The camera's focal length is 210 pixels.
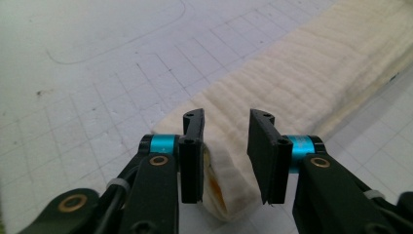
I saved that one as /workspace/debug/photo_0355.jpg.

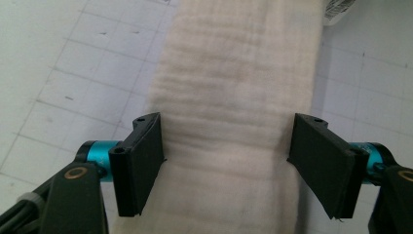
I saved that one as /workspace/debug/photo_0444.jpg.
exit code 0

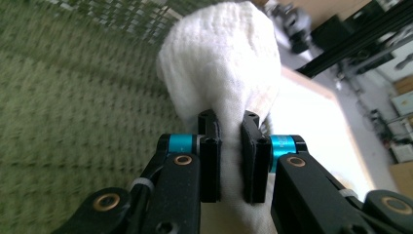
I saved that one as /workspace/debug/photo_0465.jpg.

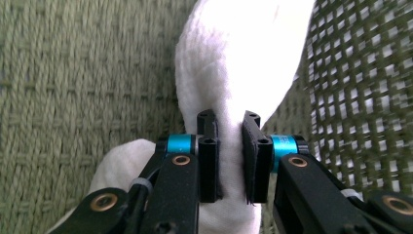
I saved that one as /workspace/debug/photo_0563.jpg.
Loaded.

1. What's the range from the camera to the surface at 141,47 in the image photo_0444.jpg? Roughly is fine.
5 in
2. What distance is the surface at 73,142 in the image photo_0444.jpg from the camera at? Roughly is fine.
4 in
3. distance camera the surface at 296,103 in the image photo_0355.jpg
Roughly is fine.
5 in
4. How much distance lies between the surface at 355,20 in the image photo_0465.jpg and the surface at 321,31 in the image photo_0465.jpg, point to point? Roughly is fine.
14 in
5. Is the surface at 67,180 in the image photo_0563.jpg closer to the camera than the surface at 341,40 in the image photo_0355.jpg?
yep
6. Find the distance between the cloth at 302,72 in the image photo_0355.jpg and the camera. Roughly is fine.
6 in
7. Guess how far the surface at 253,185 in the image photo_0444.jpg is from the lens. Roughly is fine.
3 in
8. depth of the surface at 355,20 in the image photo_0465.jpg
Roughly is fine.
93 in
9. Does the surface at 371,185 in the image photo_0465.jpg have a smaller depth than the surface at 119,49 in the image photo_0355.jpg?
nope
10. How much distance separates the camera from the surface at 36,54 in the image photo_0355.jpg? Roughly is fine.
8 in
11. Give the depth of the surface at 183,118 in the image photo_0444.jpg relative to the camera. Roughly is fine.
4 in
